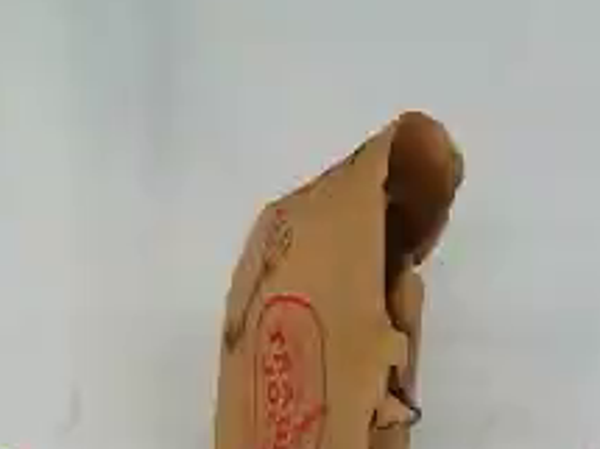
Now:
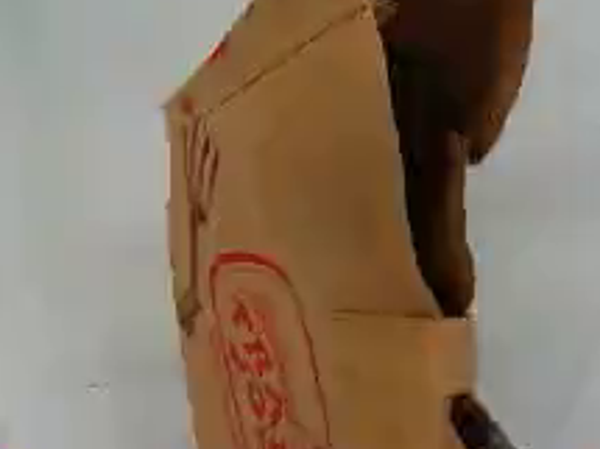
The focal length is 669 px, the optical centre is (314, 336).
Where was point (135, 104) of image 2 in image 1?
[221, 198]
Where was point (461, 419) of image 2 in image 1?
[392, 376]
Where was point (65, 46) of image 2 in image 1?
[184, 153]
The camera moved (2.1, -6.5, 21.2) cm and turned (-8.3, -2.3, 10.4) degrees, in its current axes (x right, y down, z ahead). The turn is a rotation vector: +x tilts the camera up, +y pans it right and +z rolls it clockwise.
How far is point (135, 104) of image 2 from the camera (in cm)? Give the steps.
In image 1: (221, 198)
Lens distortion: small
Without the rotation = (221, 198) rotated by (8.3, 2.3, -10.4) degrees = (212, 112)
Disparity in x = 212 - 135 = 77 px
Pixels from centre = 212 - 314 = -102 px
Depth = (focal length * move right - pixels from centre * move ahead) / disparity = (669 * 2.1 - (-102) * 21.2) / 77 = (1404.9 - (-2162.4)) / 77 = 3567.3 / 77 = 46.3 cm
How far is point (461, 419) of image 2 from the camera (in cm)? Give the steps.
In image 1: (392, 376)
Lens distortion: small
Without the rotation = (392, 376) rotated by (8.3, 2.3, -10.4) degrees = (417, 262)
Disparity in y = 262 - 419 = -157 px
Pixels from centre = 262 - 336 = -74 px
Depth = (focal length * move down - pixels from centre * move ahead) / disparity = (669 * (-6.5) - (-74) * 21.2) / (-157) = (-4348.5 - (-1568.8)) / (-157) = -2779.7 / (-157) = 17.7 cm
